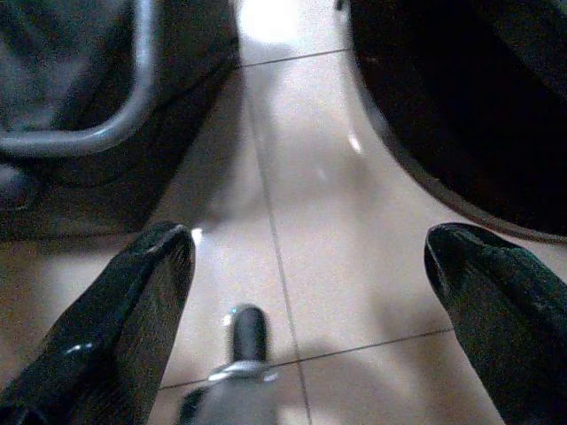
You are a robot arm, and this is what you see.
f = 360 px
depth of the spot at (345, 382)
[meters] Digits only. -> 0.614
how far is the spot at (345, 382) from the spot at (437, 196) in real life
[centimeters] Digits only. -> 36.6
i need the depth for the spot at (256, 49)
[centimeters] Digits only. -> 72.2
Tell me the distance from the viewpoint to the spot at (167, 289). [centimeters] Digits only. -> 8.1
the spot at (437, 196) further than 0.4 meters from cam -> yes
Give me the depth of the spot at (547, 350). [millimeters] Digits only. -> 62
